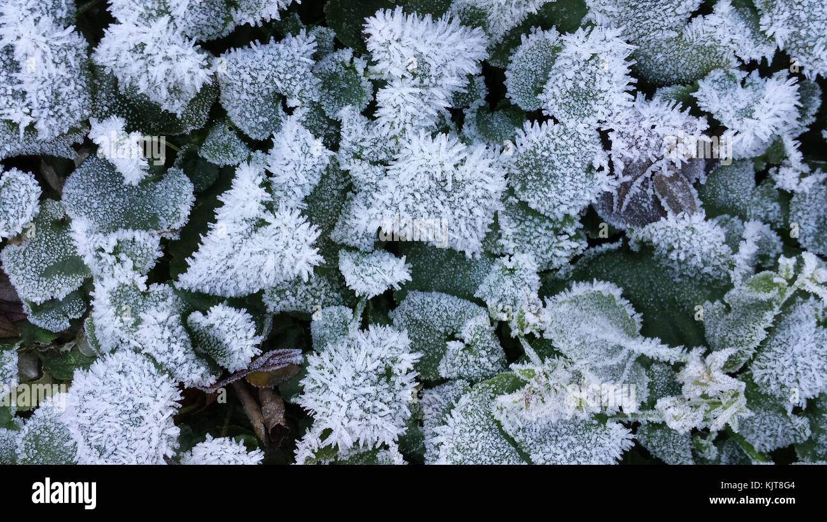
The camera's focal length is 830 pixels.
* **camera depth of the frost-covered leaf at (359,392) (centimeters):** 26.8
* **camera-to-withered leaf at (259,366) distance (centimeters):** 27.9
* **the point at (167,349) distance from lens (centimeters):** 26.8
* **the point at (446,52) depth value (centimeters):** 26.4
